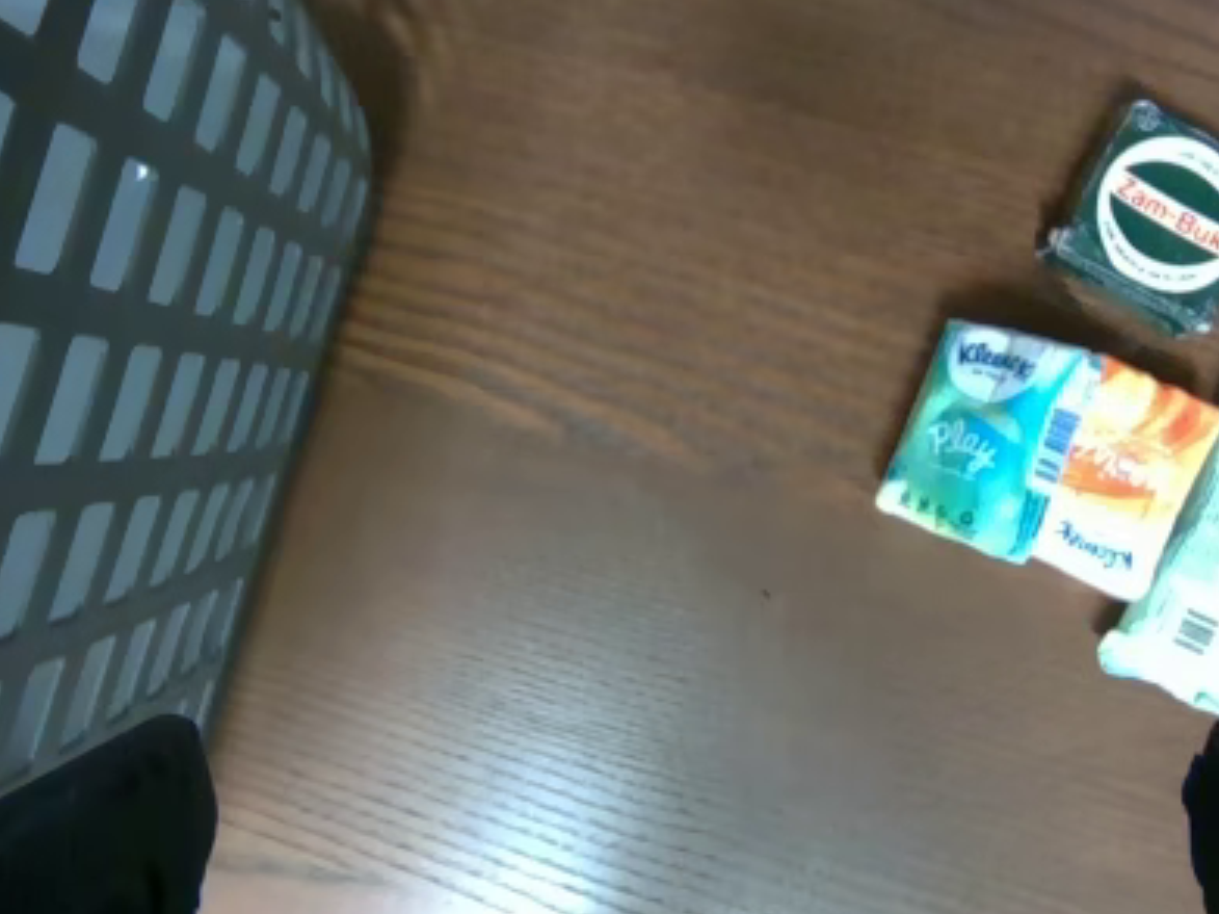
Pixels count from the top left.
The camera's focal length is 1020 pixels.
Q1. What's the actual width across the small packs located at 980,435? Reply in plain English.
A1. The small packs located at 980,435 is approximately 0.05m in width.

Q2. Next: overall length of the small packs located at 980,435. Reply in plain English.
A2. Judging from the image, the small packs located at 980,435 is about 0.07m long.

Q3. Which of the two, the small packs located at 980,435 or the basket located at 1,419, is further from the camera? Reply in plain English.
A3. Looking at the small packs located at 980,435 and the basket located at 1,419, the one further back is the small packs.

